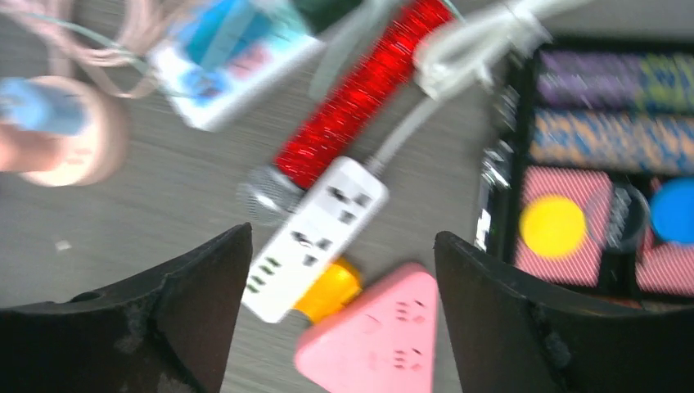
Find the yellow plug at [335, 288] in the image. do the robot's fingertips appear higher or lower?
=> higher
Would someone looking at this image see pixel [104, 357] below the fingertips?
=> yes
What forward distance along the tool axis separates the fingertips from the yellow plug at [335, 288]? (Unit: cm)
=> 5.1 centimeters
